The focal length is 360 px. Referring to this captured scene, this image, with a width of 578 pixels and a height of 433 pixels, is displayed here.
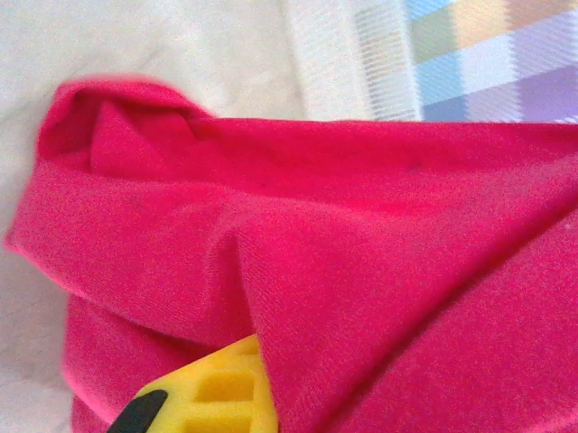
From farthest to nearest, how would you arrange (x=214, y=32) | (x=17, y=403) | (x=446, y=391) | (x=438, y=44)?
(x=438, y=44) → (x=214, y=32) → (x=17, y=403) → (x=446, y=391)

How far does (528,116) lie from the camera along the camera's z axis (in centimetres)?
64.7

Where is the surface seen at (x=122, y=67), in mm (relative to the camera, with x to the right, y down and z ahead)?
(-135, -126, 294)

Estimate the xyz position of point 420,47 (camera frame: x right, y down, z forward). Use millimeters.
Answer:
(283, -354, 729)

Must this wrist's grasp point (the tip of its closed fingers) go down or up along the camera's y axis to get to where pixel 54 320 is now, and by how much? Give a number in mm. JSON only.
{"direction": "down", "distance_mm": 34}

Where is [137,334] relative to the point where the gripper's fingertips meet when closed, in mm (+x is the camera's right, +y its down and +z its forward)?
(-76, 25, 88)

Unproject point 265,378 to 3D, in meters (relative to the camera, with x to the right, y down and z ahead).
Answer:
(-0.003, 0.030, 0.067)

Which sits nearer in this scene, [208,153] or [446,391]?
[446,391]

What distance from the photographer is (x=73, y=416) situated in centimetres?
23.6

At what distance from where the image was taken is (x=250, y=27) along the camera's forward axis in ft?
1.434

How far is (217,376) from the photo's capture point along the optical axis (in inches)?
2.76

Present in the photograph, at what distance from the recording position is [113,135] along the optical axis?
25.7 cm

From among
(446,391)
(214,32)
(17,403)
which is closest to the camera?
(446,391)

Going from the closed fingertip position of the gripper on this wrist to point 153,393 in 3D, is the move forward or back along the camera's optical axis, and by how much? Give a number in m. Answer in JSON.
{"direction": "back", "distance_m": 0.031}

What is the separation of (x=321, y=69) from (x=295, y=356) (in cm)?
45.4

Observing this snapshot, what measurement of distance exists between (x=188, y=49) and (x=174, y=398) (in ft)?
1.192

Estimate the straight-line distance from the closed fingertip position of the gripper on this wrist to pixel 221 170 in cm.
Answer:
18.7

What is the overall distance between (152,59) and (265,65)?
0.174 m

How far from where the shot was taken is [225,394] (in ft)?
0.235

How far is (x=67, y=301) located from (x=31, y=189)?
3.10 inches

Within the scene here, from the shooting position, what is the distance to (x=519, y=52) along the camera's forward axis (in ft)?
2.091

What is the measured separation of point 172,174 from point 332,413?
22.6 centimetres

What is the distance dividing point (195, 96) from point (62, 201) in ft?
0.624

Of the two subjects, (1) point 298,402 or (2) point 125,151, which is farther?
(2) point 125,151

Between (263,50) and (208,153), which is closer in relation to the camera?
(208,153)

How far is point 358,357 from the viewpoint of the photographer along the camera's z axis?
7.0cm

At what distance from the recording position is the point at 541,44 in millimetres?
618
